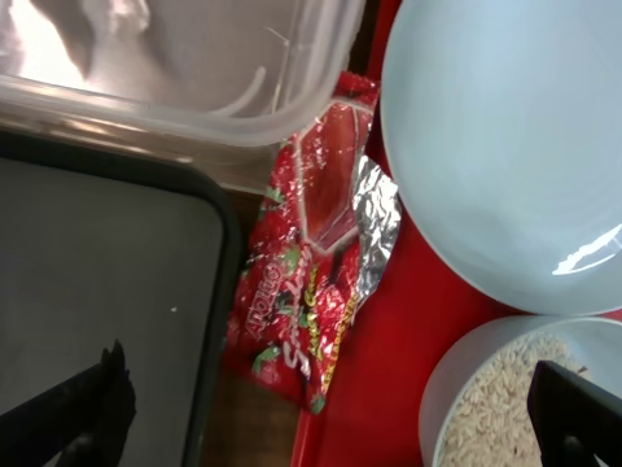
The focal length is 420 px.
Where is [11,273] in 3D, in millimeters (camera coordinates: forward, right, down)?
(180, -125, 17)

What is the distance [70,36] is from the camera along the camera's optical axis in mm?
176

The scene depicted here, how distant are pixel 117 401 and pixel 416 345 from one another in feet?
0.47

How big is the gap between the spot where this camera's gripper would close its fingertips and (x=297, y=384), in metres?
0.09

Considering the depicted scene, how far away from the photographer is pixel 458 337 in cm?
20.3

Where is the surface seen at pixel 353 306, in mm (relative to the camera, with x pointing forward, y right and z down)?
(173, 18, 30)

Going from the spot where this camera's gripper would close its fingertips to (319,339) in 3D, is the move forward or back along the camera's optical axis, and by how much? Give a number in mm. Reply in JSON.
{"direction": "forward", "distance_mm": 78}

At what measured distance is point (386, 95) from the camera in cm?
17.3

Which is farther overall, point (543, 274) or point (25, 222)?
point (543, 274)

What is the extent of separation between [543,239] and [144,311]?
19.3 cm

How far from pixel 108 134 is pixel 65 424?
0.14 meters

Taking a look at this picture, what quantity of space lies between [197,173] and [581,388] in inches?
5.93

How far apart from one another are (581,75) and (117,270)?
0.780ft

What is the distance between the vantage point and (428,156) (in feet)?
0.62

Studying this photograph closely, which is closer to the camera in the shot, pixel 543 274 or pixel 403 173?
pixel 403 173

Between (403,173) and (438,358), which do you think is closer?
(403,173)

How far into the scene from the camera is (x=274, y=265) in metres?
0.17

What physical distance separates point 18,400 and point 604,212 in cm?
28.6

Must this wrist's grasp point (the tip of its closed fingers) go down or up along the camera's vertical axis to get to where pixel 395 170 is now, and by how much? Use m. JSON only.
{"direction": "up", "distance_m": 0.061}

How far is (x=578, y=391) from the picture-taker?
7.5 cm

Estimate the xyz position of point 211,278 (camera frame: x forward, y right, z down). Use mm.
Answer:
(189, -44, 20)

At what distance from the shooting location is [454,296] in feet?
0.66

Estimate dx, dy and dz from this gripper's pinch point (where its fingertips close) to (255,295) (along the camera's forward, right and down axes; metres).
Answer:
(0.082, -0.026, -0.008)

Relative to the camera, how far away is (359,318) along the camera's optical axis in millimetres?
197

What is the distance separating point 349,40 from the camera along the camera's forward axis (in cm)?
18.4
